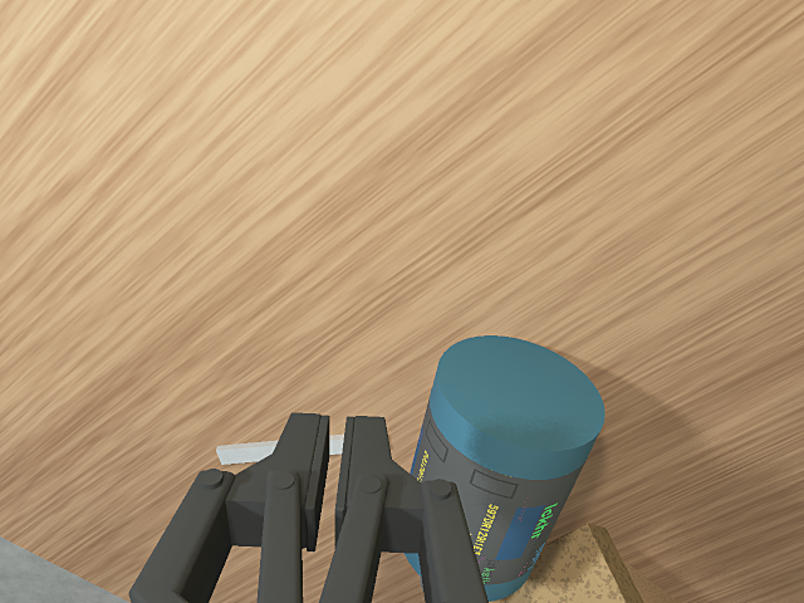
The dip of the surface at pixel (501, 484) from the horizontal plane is 13 degrees.
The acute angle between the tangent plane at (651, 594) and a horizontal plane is 90 degrees.
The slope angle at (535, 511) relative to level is 17 degrees.
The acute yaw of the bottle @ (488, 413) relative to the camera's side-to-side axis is 80 degrees.
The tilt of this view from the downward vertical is 32 degrees.
